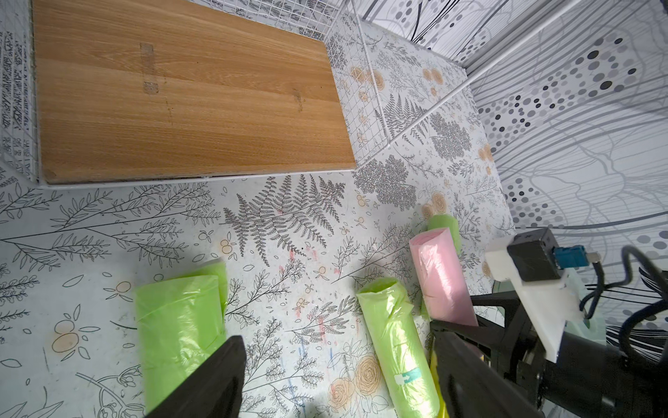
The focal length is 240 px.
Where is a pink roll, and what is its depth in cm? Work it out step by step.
Location: (446, 296)
Endpoints: (420, 287), (463, 275)
Size in the image = √((463 - 420)² + (287 - 275)²) = 45 px
Physical size ≈ 4.9 cm
Depth = focal length · physical size / size in the image = 240 · 4.9 / 45 = 26.1 cm
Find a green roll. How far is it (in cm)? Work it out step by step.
Location: (386, 305)
Endpoints: (377, 357), (420, 343)
Size in the image = √((420 - 377)² + (357 - 343)²) = 45 px
Physical size ≈ 5.3 cm
Depth = focal length · physical size / size in the image = 240 · 5.3 / 45 = 28.3 cm
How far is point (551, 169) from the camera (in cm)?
56.4
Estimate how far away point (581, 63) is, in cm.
50.6
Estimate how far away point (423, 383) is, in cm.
25.9
